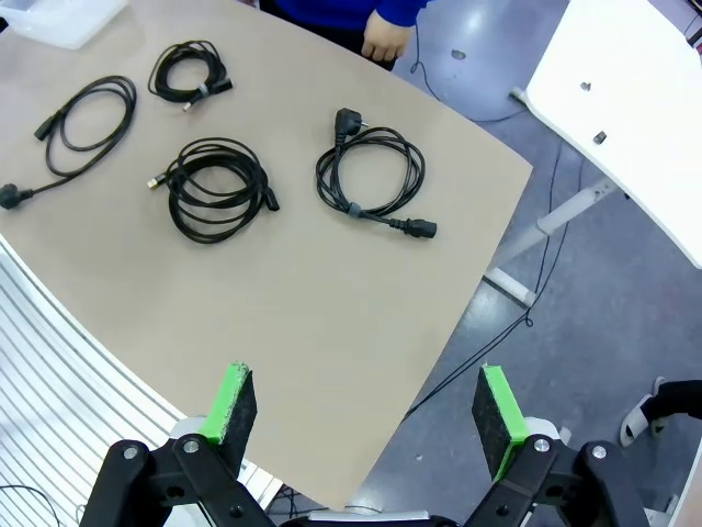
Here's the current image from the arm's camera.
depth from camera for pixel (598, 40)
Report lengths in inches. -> Somewhere near 31 inches.
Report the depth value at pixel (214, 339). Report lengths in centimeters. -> Close to 46 centimeters.
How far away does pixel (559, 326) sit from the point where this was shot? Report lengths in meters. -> I'd say 1.50 meters.
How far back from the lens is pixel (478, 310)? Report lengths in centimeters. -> Close to 148 centimeters.
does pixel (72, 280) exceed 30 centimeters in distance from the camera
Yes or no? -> Yes
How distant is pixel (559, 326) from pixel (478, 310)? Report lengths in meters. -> That's roughly 0.39 meters.
